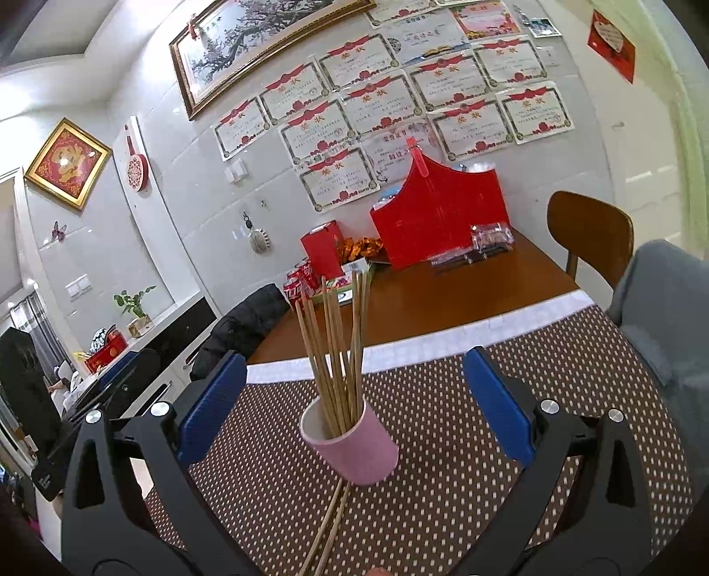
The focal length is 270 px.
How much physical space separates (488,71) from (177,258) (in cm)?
176.9

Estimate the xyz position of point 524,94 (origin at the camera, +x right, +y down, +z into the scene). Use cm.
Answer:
(60.2, -64.0, 67.3)

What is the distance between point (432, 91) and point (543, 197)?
21.84 inches

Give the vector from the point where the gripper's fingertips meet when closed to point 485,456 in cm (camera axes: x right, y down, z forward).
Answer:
(14.4, 16.6, 10.0)

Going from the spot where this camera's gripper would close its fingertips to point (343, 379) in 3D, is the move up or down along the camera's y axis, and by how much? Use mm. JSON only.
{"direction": "down", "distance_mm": 73}

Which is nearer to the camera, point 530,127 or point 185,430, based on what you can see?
point 185,430

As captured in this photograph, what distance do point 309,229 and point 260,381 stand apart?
0.681 meters

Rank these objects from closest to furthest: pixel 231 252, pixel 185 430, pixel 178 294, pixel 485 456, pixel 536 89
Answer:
pixel 185 430 → pixel 485 456 → pixel 536 89 → pixel 231 252 → pixel 178 294

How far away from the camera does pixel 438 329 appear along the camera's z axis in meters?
0.494

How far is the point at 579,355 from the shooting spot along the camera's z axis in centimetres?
27.0

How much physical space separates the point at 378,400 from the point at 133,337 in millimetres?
1342

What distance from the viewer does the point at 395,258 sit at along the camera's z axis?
2.844 feet

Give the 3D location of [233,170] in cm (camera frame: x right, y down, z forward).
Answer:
(-54.5, -46.4, 107.0)

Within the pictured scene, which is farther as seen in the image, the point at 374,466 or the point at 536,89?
the point at 536,89

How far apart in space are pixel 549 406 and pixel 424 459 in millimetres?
271

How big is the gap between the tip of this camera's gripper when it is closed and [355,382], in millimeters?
156

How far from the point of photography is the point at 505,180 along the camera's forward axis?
2.716 ft

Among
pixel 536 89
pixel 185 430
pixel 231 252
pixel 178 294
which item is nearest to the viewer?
pixel 185 430

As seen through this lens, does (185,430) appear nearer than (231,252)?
Yes

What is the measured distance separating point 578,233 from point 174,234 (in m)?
1.804

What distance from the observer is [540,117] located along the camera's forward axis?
0.691 meters

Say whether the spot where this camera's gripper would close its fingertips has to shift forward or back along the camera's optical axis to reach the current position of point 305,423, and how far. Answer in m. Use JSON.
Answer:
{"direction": "forward", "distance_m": 0.137}

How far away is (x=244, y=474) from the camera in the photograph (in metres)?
0.322

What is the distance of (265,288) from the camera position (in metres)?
1.011

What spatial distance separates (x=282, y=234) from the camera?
3.749ft

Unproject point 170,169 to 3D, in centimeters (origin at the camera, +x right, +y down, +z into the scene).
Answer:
(-99.5, -56.2, 114.3)

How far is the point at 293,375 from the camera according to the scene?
551 millimetres
